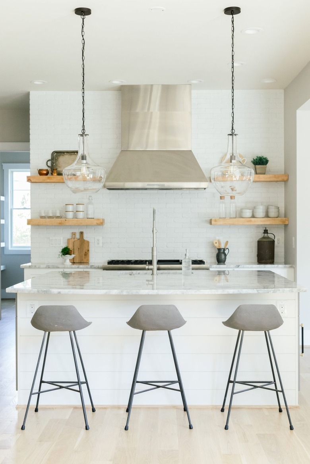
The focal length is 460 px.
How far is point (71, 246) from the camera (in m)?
5.695
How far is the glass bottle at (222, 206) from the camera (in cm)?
560.9
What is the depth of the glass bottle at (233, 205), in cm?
560.2
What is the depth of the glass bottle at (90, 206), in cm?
562.5
